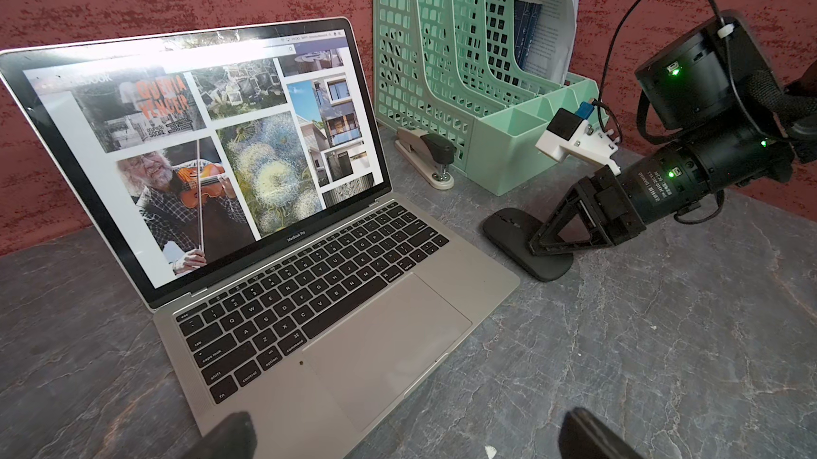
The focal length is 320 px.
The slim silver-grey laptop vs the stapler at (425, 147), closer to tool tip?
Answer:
The slim silver-grey laptop
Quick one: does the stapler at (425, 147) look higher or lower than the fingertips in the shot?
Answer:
Higher
